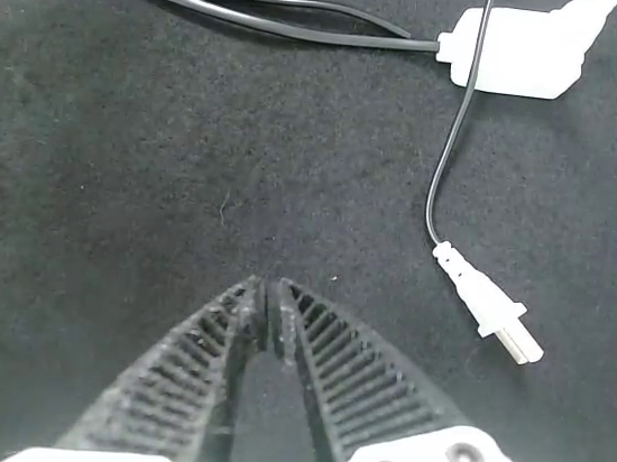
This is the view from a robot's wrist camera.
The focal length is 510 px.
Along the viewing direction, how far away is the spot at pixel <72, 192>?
19.6 cm.
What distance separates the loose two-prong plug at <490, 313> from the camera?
18.7 cm.
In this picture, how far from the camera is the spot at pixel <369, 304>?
19.7 cm.
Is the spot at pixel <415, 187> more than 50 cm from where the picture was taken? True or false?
False.
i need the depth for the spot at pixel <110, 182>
19.8 cm.
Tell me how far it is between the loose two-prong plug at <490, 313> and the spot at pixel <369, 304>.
4.4 cm.
